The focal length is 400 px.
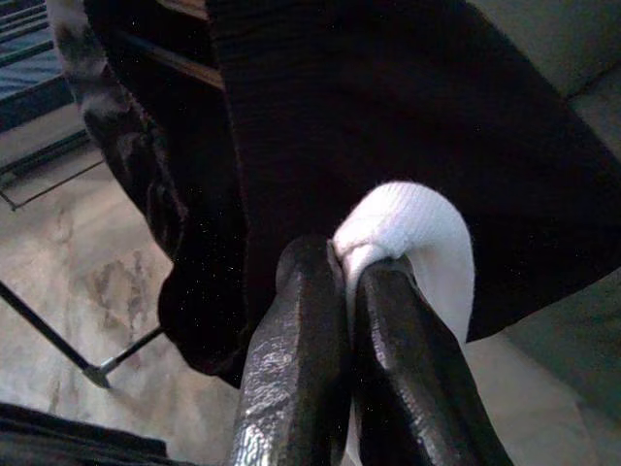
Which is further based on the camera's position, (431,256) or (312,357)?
(431,256)

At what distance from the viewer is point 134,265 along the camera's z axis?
0.950 metres

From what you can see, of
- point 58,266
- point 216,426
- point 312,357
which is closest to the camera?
point 312,357

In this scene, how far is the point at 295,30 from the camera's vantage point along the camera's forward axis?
10.3cm

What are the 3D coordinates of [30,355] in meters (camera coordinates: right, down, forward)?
(-0.608, 0.262, 0.839)

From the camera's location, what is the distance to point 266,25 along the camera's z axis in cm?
10.1

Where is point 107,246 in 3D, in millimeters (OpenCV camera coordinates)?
(-521, 34, 985)

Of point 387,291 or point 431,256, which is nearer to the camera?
point 387,291

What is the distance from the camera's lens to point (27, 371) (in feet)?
2.692

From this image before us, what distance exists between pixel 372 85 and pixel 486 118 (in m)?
0.031

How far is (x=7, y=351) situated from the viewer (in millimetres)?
846

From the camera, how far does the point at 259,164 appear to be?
0.113 m

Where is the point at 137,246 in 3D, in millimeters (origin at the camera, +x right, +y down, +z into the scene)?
(-444, 34, 982)

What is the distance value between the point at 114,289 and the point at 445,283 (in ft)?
3.163

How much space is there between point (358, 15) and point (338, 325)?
0.263 ft

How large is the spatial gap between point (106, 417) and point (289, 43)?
87.3 centimetres

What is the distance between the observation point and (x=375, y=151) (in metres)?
0.116

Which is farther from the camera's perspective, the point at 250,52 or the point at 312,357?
the point at 250,52

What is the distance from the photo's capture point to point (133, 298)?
90.1 cm

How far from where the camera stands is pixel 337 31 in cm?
10.4

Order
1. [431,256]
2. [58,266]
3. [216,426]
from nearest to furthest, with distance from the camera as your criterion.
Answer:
1. [431,256]
2. [216,426]
3. [58,266]

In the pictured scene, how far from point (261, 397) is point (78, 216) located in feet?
3.842
